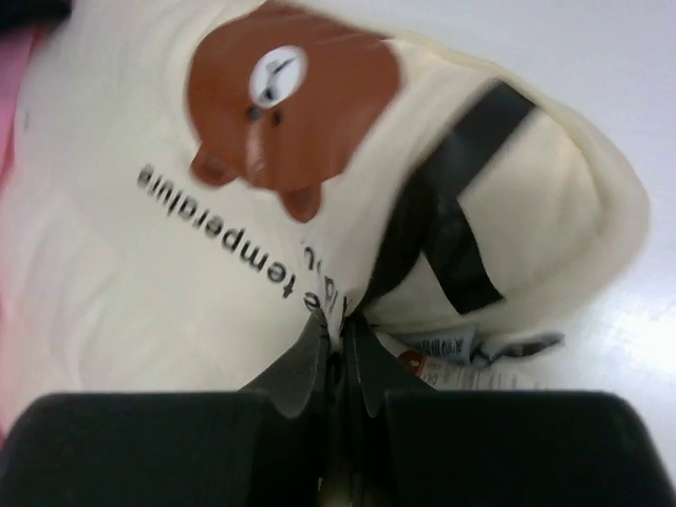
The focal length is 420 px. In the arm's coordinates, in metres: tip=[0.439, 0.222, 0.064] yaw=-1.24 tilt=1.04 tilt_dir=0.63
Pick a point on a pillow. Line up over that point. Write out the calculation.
Pillow: at (157, 263)
Where the gripper would land: (391, 318)
Error right in the image ≈ -0.150 m
Error up in the image ≈ 0.035 m
Image right, in the arm's axes = (cos(yaw), sin(yaw)) = (cos(-1.24), sin(-1.24)) = (0.325, -0.946)
Image up, in the arm's axes = (-sin(yaw), cos(yaw)) = (0.946, 0.325)
Move = error right * image right + error up * image up = -0.150 * (0.325, -0.946) + 0.035 * (0.946, 0.325) = (-0.016, 0.153) m
Target = tip + move = (0.439, 0.222) + (-0.016, 0.153) = (0.423, 0.375) m
Distance to move = sqrt((-0.016)^2 + 0.153^2) = 0.154 m
Already lined up (within 0.02 m)? 0.154 >= 0.02, so no
